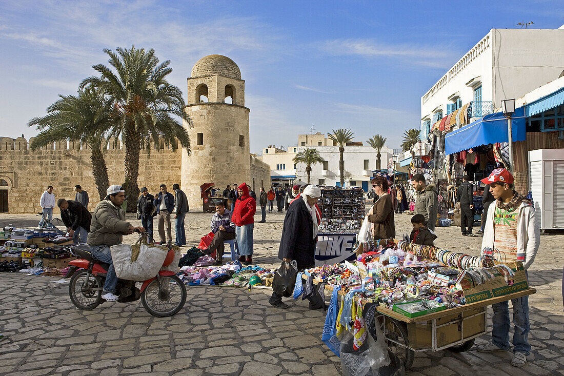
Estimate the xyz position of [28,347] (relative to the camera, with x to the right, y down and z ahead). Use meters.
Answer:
(-2.43, 1.53, 3.87)

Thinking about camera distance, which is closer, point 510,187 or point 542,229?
point 510,187

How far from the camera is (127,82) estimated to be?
18.5 meters

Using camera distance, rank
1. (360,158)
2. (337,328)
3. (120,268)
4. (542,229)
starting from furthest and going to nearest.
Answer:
(360,158)
(542,229)
(120,268)
(337,328)

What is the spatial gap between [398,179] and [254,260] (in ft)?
67.0

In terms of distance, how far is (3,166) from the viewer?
25.7 metres

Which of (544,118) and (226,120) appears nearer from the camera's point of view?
(544,118)

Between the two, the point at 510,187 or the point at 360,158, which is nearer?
the point at 510,187

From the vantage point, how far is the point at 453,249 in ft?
28.2

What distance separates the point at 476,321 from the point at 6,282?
6887 millimetres

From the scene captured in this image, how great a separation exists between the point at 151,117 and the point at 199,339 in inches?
638

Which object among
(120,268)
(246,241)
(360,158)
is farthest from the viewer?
(360,158)

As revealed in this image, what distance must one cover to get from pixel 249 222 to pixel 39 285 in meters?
3.57

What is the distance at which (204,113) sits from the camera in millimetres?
24156

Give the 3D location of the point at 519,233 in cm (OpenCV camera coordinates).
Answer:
(202, 39, 342)

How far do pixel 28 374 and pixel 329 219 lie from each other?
4965 mm

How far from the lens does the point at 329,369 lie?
331 centimetres

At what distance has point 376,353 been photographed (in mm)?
2936

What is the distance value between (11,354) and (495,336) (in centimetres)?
439

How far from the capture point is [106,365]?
3406 millimetres

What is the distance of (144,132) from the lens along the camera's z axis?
774 inches

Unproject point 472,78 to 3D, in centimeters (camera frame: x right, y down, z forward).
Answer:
(709, -405, 1492)

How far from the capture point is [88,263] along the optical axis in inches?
194
